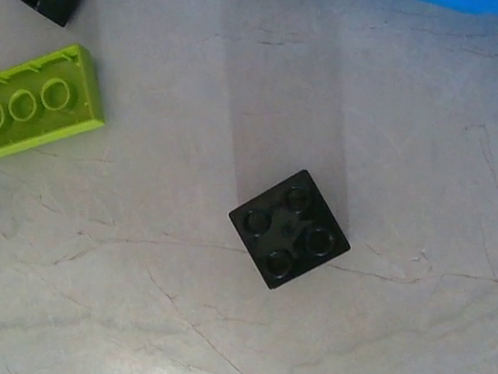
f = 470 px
A graduated filter darkens the photo progressively toward its top edge. Which of the small black cube-like plastic brick @ x=289, y=229 or the lime-green lego @ x=40, y=102 gets darkened more? the lime-green lego
If I put my fingers on the left side of the lime-green lego @ x=40, y=102, from the camera's view, are they between the lime-green lego @ x=40, y=102 and the small black cube-like plastic brick @ x=289, y=229? no
Sweeping your gaze from the left side of the picture, which of the small black cube-like plastic brick @ x=289, y=229 or the lime-green lego @ x=40, y=102 would you notice earlier? the lime-green lego
